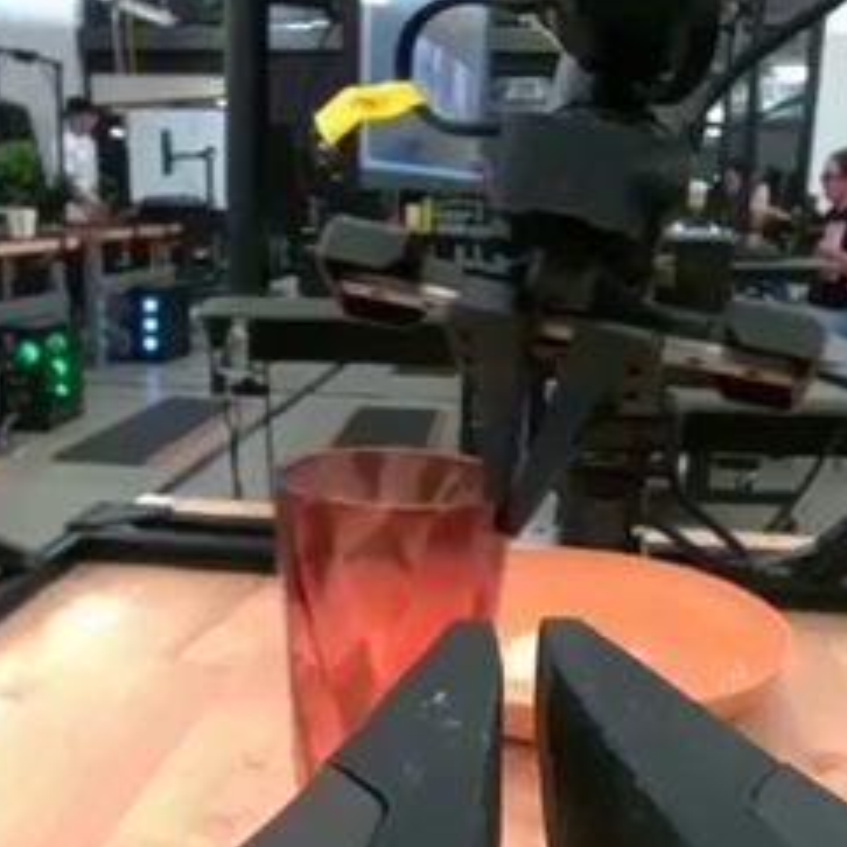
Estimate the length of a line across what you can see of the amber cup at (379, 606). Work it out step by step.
True size ≈ 7.3 cm
Opposite edges: (290, 615), (499, 596)
Size in pixels = sqrt((499 - 290)^2 + (615 - 596)^2) = 210 px
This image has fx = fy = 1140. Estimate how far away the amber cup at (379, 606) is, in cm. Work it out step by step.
Distance from the camera = focal length * true size / size in pixels = 1140 * 7.3 / 210 = 39.6 cm
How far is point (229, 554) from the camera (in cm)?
79.7
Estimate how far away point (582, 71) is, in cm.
40.2
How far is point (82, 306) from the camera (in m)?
6.000
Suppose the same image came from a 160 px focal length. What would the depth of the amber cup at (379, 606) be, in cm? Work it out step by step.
Distance from the camera = focal length * true size / size in pixels = 160 * 7.3 / 210 = 5.6 cm
